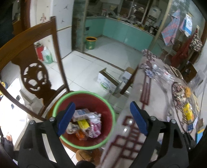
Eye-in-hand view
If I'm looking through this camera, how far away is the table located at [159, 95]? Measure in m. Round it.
0.31 meters

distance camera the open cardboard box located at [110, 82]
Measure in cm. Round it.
107 centimeters

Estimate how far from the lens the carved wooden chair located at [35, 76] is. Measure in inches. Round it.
12 inches

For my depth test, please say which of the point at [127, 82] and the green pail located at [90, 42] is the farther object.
the green pail located at [90, 42]

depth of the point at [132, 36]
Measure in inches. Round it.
84 inches

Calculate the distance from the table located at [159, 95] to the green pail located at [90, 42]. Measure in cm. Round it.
175 centimeters

